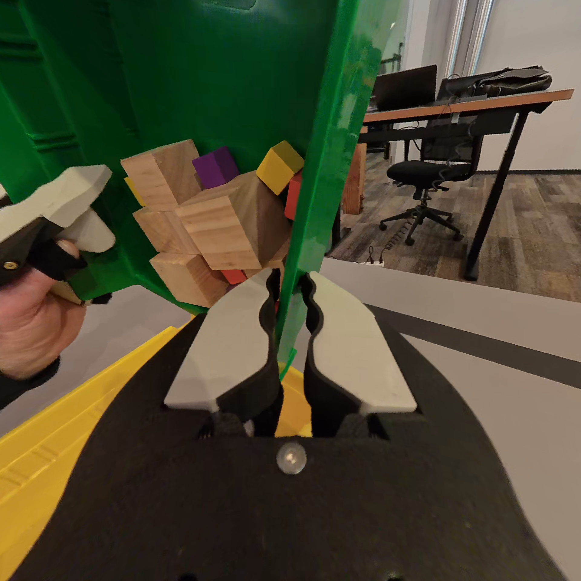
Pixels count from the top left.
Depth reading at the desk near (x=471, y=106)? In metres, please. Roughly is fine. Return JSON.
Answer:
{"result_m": 1.1}
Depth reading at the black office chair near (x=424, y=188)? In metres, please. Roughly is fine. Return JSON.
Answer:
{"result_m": 1.9}
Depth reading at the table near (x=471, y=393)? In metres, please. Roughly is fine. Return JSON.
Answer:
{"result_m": 0.3}
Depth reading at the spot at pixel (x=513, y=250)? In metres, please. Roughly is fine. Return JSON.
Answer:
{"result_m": 1.8}
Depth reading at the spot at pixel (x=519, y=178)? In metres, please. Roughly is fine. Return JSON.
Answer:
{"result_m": 3.2}
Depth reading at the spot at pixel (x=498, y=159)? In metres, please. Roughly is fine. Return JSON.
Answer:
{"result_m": 3.3}
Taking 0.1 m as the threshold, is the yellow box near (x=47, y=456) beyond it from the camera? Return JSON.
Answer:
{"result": true}
